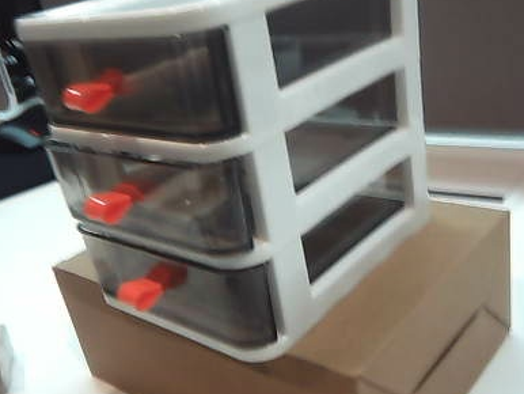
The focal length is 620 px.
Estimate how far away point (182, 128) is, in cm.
24.8
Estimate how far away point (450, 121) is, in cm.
70.6
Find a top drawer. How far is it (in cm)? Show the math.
Position in the image: (141, 86)
Endpoints: (129, 39), (136, 133)
Size in the image = √((136 - 129)² + (133 - 39)²) = 94 px
True size ≈ 4.0 cm
Depth = focal length · true size / size in the image = 620 · 4.0 / 94 = 26.4 cm
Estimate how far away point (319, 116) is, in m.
0.296
